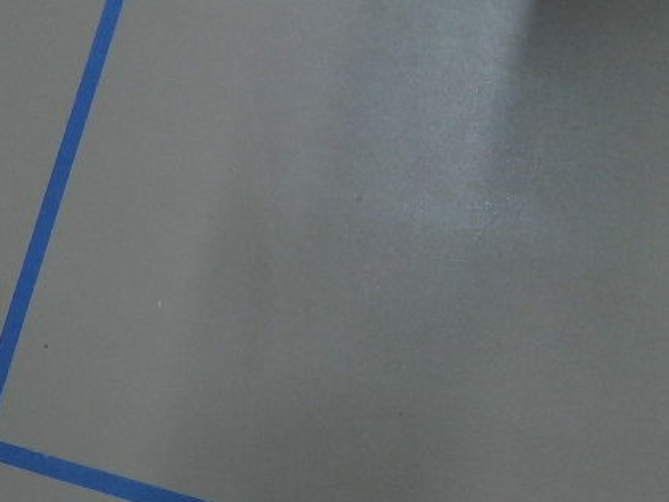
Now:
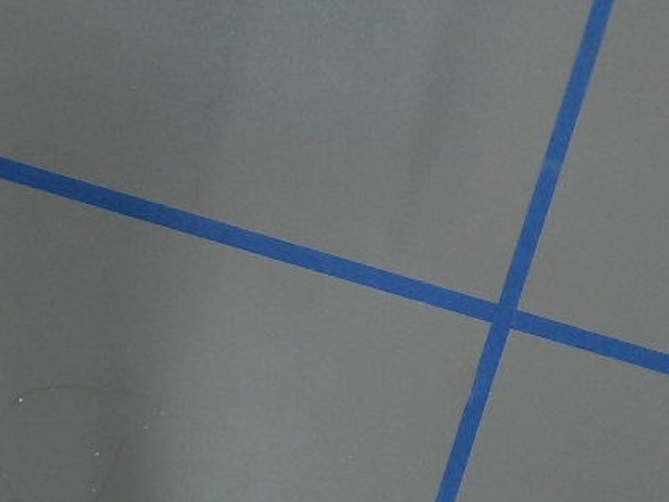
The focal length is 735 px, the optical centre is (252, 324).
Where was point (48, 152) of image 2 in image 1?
out of view
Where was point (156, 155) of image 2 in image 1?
out of view
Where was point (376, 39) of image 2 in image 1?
[637, 372]
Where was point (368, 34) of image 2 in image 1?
[627, 367]
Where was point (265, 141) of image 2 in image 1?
[520, 486]
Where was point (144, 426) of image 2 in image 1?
out of view
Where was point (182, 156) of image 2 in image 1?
out of view
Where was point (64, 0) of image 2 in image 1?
[302, 352]
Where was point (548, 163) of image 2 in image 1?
out of view
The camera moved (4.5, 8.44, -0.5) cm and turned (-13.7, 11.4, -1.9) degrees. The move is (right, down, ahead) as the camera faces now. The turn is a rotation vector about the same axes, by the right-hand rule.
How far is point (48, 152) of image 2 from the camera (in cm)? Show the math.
Match in image 1: out of view, so can't triangulate
Depth by eye ≈ 36.1 cm
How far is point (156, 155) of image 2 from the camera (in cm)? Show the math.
Match in image 1: out of view, so can't triangulate
Depth by eye ≈ 36.4 cm
